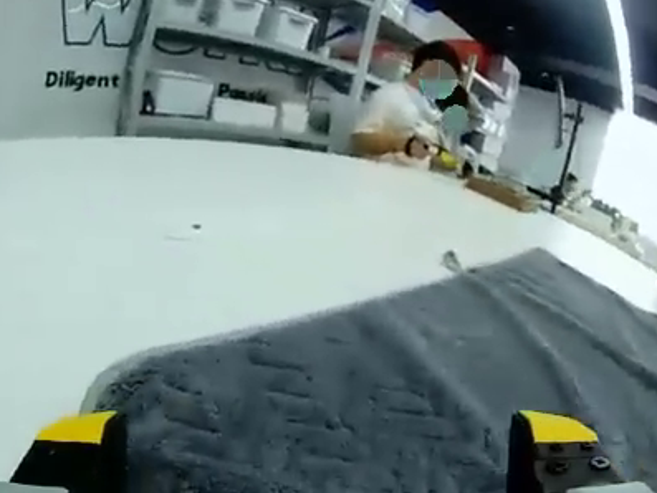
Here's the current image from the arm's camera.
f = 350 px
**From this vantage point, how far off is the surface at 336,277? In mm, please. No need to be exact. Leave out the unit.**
279

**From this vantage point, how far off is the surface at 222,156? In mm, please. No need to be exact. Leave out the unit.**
683

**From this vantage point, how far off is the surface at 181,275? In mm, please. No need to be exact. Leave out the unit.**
224

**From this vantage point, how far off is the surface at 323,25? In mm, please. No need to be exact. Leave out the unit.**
2636

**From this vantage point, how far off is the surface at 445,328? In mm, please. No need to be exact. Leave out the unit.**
229

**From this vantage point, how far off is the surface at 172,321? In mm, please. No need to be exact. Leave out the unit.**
175

